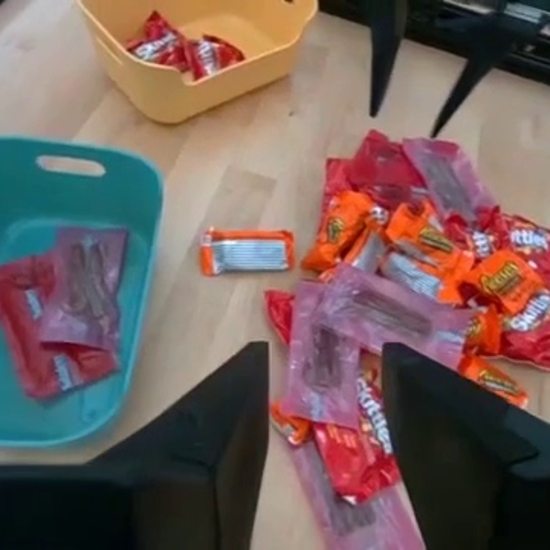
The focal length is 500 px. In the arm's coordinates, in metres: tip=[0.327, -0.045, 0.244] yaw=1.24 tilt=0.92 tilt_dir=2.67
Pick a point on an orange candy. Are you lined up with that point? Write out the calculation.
Orange candy: pixel (506, 281)
Going straight down, the gripper lands at: (239, 510)
Offset right in the image ≈ 0.211 m
Offset up in the image ≈ 0.174 m
Image right, in the arm's axes = (cos(yaw), sin(yaw)) = (cos(1.24), sin(1.24)) = (0.325, 0.946)
Image up, in the arm's axes = (-sin(yaw), cos(yaw)) = (-0.946, 0.325)
Move = offset right * image right + offset up * image up = 0.211 * (0.325, 0.946) + 0.174 * (-0.946, 0.325) = (-0.096, 0.256) m
Goal = tip + move = (0.327, -0.045) + (-0.096, 0.256) = (0.231, 0.211) m
Distance to move = sqrt((-0.096)^2 + 0.256^2) = 0.273 m
Lined up (within 0.02 m)? 0.273 >= 0.02, so no
